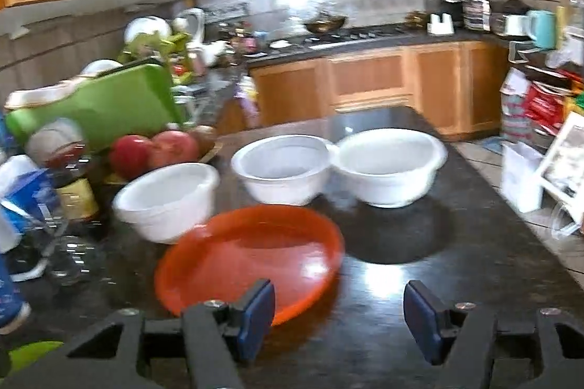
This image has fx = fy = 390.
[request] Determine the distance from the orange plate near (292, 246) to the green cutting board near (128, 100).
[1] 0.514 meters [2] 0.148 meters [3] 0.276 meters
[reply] 1
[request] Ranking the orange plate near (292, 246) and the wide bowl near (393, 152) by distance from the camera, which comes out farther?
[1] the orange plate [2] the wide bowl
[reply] 2
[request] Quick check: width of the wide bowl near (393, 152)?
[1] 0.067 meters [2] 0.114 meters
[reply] 2
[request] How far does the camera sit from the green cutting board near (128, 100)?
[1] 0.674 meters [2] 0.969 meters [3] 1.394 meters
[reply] 1
